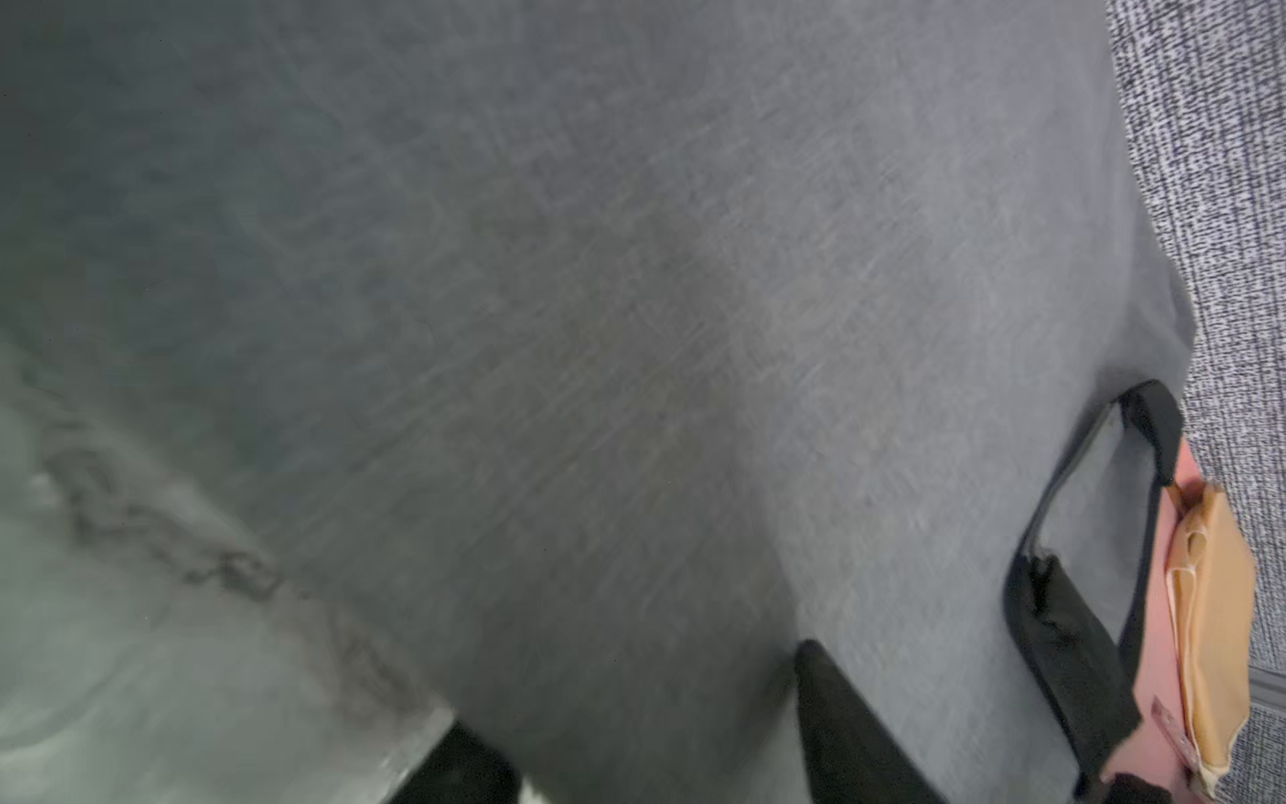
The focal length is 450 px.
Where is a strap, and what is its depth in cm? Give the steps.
Position in the image: (1082, 668)
Edges: (1062, 729), (1108, 405)
Size in pixels = √((1108 - 1062)² + (729 - 405)²) = 327 px
Physical size ≈ 11.3 cm
Distance from the camera = focal length · physical size / size in pixels = 450 · 11.3 / 327 = 15.6 cm
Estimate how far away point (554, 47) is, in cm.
7.1
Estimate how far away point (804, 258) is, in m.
0.095
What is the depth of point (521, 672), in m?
0.079
